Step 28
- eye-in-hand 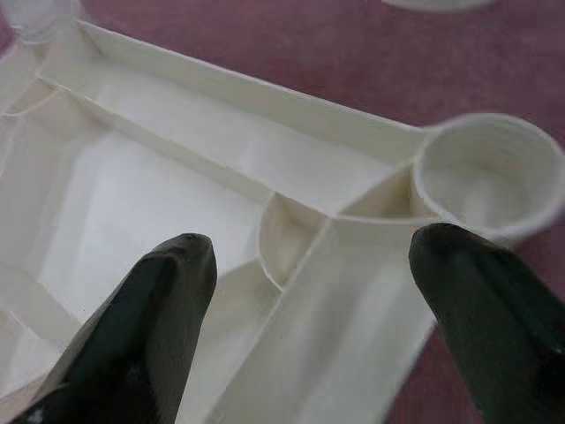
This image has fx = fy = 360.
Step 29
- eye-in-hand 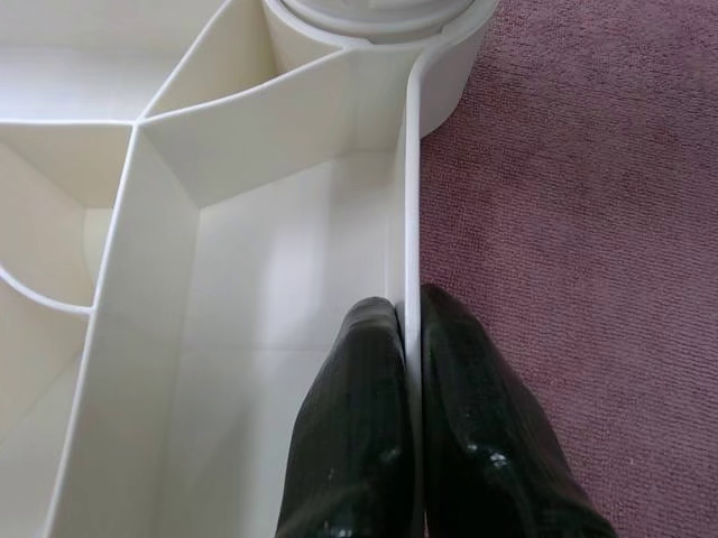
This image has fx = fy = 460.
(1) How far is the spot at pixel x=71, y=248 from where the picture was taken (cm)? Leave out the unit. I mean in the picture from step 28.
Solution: 22.2
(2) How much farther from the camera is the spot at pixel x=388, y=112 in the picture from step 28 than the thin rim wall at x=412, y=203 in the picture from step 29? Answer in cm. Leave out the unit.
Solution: 9.6
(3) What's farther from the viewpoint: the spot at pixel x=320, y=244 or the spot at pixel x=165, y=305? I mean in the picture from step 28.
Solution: spot at pixel x=320, y=244
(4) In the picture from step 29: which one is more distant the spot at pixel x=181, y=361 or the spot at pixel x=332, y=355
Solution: spot at pixel x=181, y=361
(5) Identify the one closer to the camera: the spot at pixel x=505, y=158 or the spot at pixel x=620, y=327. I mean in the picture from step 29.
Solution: spot at pixel x=620, y=327
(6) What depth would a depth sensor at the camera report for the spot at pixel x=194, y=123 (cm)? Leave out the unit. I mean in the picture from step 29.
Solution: 13.0
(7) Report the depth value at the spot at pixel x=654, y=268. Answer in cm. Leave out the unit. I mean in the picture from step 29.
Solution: 14.5
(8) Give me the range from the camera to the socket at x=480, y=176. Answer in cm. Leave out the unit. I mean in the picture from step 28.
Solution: 16.5
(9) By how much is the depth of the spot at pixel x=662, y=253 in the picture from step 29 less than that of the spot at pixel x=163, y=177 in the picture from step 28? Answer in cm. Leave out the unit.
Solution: 7.5
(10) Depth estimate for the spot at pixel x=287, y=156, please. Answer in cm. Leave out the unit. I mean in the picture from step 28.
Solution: 20.2
